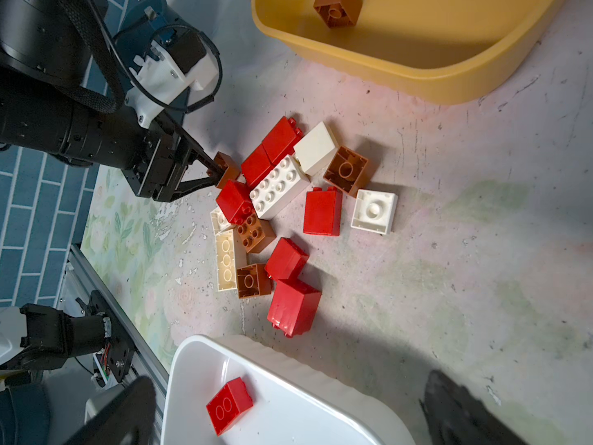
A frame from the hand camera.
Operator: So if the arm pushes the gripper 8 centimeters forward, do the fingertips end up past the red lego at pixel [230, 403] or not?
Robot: No
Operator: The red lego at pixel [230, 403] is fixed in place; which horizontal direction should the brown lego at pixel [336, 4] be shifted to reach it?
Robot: Left
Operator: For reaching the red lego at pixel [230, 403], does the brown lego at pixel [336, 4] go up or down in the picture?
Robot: Down
